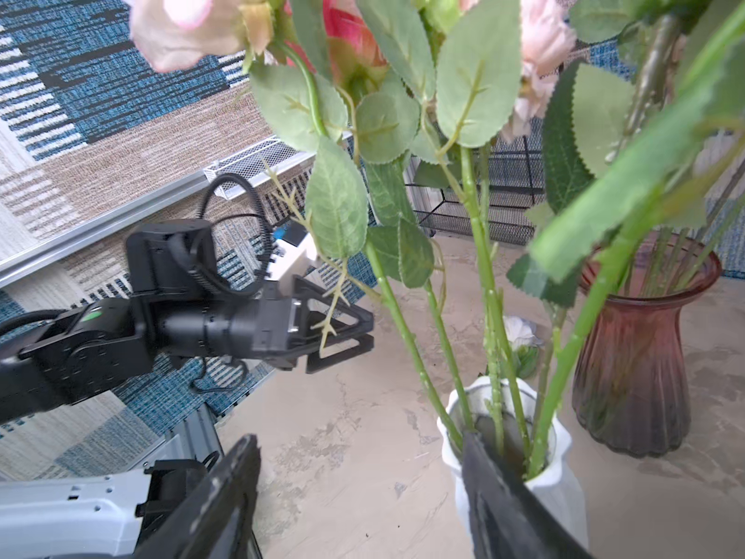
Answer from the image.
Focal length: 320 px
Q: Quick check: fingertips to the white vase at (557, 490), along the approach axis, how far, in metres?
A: Approximately 0.03 metres.
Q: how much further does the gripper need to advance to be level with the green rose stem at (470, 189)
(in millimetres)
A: 92 millimetres in the pointing direction.
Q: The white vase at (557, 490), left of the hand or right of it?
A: The answer is right.
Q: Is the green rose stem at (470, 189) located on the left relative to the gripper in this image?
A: Nope.
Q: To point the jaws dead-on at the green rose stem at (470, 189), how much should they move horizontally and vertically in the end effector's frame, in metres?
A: Shift 0.05 metres right and 0.05 metres up.
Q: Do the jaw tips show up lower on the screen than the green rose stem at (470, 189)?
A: Yep.
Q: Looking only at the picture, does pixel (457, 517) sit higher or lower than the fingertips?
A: In the picture, pixel (457, 517) appears lower than the fingertips.
